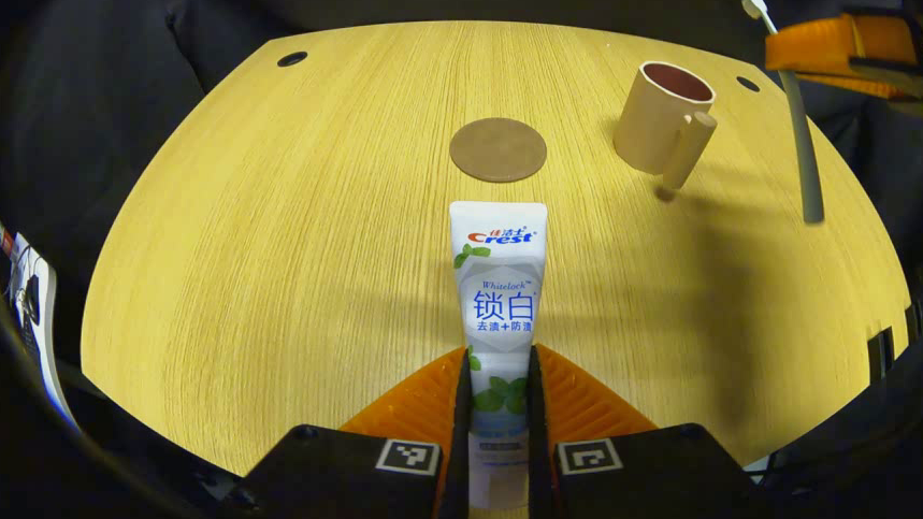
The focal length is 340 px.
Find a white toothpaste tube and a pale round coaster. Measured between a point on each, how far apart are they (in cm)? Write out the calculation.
White toothpaste tube: pixel (495, 227), depth ≈ 13.2 cm
Pale round coaster: pixel (495, 144), depth ≈ 33.0 cm
Offset in the image plane ≈ 8.7 cm
Depth offset = 33.0 - 13.2 = 19.8 cm
Distance = √(offset in the image plane² + depth offset²) = √(8.7² + 19.8²) = 21.6 cm
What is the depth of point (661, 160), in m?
0.310
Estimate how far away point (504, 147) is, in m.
0.328
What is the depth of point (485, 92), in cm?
38.4
